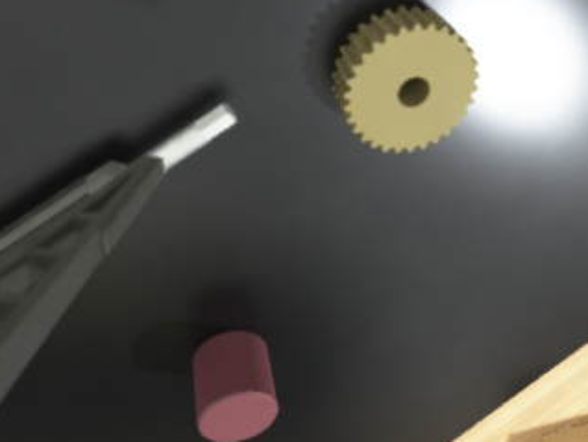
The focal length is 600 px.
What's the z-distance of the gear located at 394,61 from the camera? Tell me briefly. Depth: 6.5 inches.
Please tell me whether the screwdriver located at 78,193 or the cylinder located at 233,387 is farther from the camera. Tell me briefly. The cylinder is more distant.
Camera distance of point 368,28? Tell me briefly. About 6.6 inches.
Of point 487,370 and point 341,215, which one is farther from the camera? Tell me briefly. Point 487,370 is deeper.
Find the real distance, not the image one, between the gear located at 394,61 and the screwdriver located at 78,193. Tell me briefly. About 3.8 inches.
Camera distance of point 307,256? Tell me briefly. That's 8.9 inches.
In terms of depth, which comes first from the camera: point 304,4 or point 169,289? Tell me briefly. Closer: point 304,4
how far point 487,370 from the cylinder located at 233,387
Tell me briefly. About 5.6 inches, straight-line.
